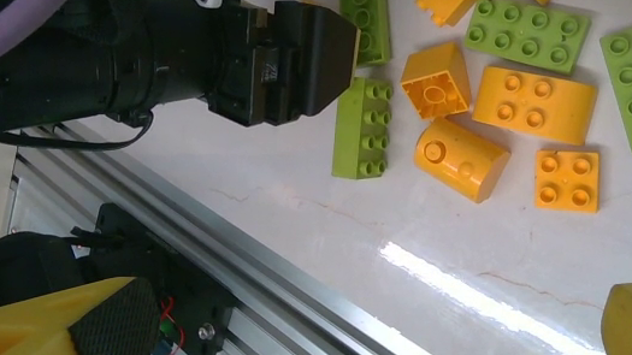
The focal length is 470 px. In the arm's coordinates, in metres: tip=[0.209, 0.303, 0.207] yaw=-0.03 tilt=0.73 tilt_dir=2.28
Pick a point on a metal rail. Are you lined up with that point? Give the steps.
Metal rail: at (349, 326)
Going straight down, the gripper lands at: (553, 211)
Offset right in the image: about -0.140 m
Offset up in the image: about -0.091 m
Image right, in the arm's axes = (cos(yaw), sin(yaw)) = (cos(-0.03), sin(-0.03)) = (1.000, -0.030)
Image up, in the arm's axes = (-sin(yaw), cos(yaw)) = (0.030, 1.000)
Move = offset right * image right + offset up * image up = -0.140 * (1.000, -0.030) + (-0.091) * (0.030, 1.000) = (-0.143, -0.087) m
Goal = tip + move = (0.209, 0.303) + (-0.143, -0.087) = (0.066, 0.216) m
Length of the move = sqrt((-0.143)^2 + (-0.087)^2) = 0.167 m
Lined up (within 0.02 m)? 0.167 >= 0.02, so no
